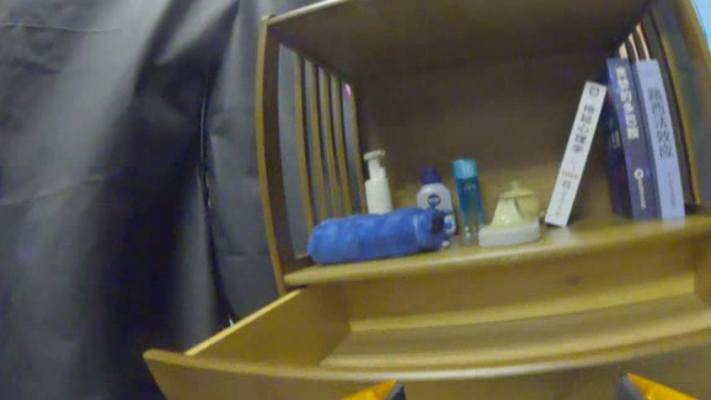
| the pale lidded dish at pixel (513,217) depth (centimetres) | 44 |
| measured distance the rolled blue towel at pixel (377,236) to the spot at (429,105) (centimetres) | 41 |
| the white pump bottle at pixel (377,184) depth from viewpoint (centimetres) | 73 |
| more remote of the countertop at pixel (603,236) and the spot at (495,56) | spot at (495,56) |
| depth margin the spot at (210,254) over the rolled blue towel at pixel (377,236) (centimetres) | 38 |
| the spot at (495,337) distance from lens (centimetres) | 43 |
